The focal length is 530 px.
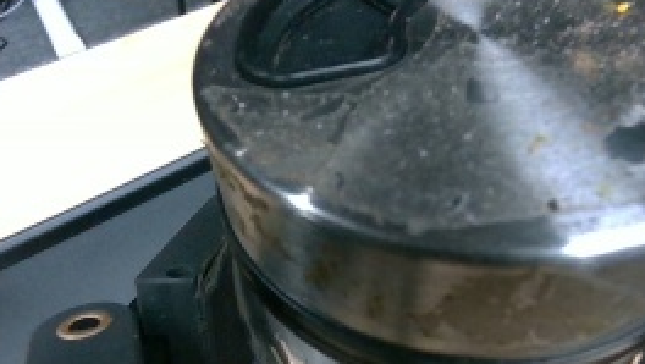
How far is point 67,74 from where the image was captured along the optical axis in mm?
307

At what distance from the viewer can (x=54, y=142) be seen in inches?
10.48

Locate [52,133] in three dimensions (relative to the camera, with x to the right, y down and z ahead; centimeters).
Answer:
(-12.7, -2.3, 27.2)

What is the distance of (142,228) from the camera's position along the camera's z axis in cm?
22.6

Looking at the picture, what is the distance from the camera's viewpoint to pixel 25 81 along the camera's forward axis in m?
0.30

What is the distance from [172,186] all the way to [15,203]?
63mm

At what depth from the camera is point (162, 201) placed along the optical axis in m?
0.24

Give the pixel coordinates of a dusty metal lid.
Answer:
(487, 108)

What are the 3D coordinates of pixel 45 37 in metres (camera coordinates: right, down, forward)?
(-0.786, -0.410, 1.665)

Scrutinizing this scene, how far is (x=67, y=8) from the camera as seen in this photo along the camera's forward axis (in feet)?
5.62

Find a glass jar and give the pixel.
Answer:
(462, 291)

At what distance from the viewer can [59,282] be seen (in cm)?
21.1

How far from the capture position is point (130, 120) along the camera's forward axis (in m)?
0.27

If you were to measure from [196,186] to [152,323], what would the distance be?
0.541ft
